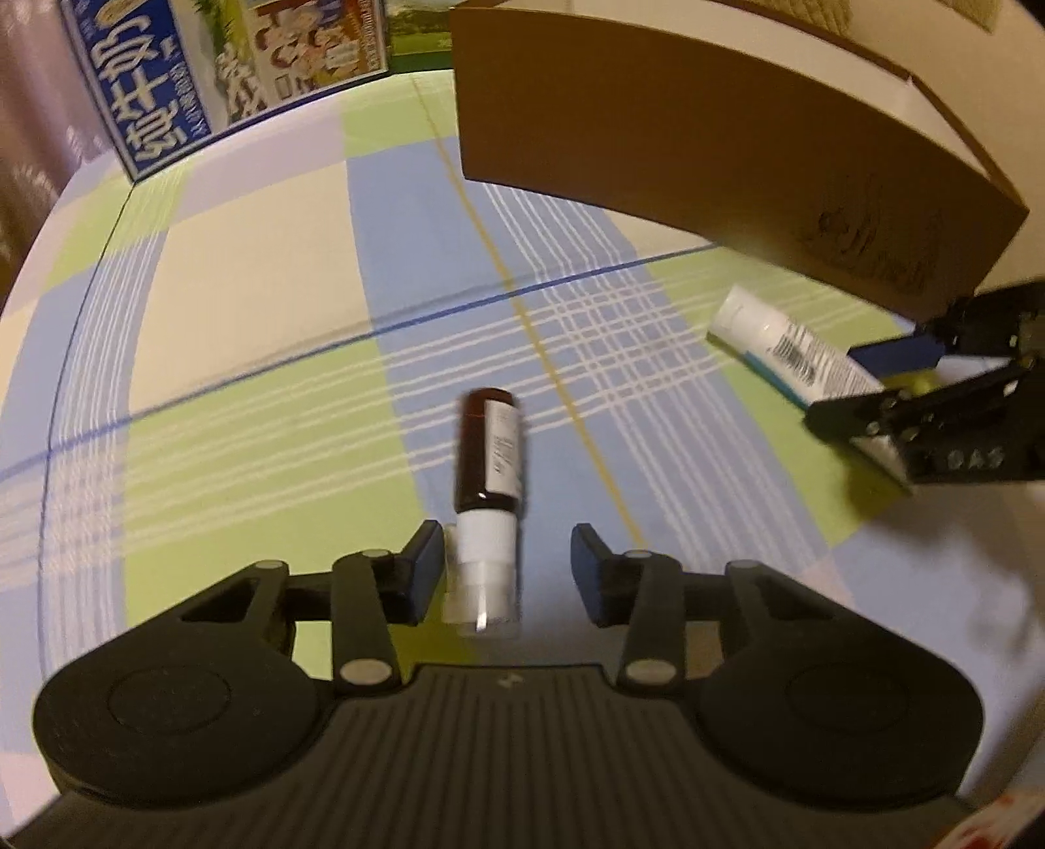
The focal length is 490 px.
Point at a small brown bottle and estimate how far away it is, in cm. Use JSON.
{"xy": [488, 490], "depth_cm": 15.7}
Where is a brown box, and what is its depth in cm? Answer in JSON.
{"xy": [789, 145], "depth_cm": 18.7}
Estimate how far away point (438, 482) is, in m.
0.186
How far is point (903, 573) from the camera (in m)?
0.155
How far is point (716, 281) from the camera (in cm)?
24.3
